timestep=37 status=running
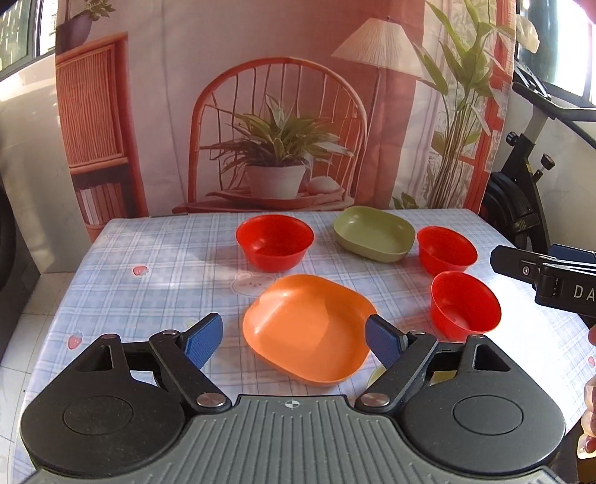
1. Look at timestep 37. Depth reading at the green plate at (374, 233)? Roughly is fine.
approx. 53 cm
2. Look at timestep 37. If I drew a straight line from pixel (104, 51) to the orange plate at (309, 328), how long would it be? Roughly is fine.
approx. 66 cm
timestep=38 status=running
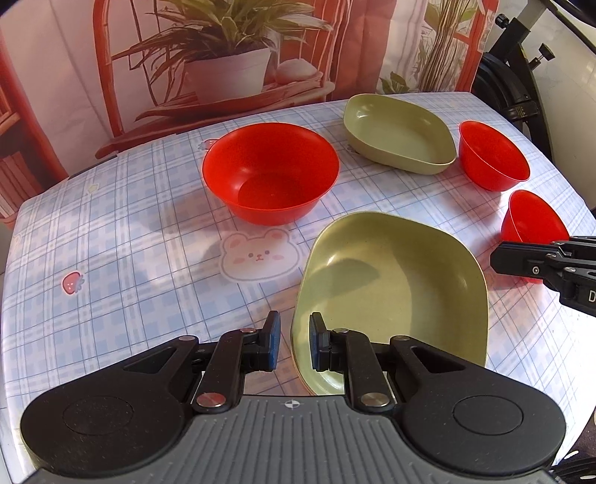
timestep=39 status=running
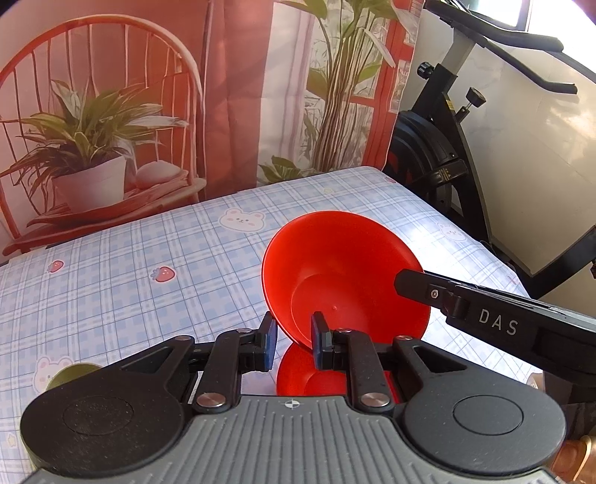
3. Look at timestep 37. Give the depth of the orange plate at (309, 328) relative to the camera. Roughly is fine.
approx. 34 cm
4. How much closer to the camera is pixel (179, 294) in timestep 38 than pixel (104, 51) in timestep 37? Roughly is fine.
15 cm
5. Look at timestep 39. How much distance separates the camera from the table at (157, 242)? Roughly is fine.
approx. 35 cm
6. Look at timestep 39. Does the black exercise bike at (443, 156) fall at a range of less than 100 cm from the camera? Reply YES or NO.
YES
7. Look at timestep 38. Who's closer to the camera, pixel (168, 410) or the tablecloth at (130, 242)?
pixel (168, 410)
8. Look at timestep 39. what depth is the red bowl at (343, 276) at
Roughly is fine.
approx. 21 cm
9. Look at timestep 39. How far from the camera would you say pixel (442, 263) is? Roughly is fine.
approx. 38 cm
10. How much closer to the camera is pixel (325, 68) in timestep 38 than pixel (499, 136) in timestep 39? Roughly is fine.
25 cm
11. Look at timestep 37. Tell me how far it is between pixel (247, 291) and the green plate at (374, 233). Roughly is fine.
approx. 28 cm
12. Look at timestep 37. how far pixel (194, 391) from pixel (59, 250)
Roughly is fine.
approx. 144 cm
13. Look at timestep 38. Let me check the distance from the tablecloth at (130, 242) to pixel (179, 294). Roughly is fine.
approx. 8 cm
